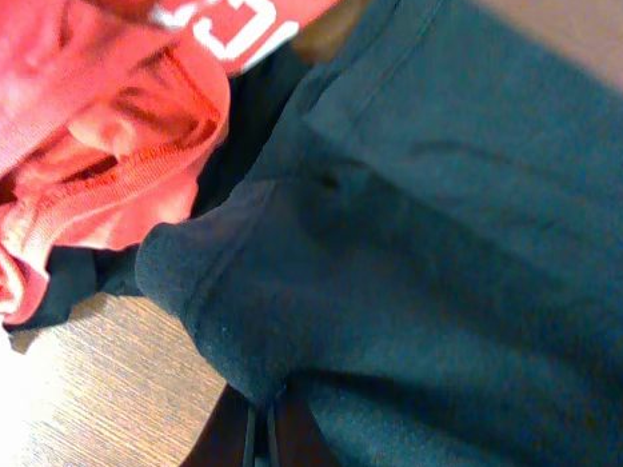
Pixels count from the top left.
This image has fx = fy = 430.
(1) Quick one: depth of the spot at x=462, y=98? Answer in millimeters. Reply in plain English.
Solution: Approximately 279 mm.
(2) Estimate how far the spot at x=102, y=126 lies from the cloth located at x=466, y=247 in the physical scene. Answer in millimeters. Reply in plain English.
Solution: About 214 mm, straight-line.
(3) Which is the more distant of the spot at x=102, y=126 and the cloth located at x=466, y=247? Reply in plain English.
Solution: The cloth located at x=466, y=247, I'd say.
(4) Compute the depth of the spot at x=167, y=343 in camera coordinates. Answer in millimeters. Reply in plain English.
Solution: The spot at x=167, y=343 sits about 257 mm away.
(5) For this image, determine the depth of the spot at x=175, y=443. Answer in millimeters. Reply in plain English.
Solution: 251 mm.
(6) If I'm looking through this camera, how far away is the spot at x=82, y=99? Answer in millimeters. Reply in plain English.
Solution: 216 mm, roughly.
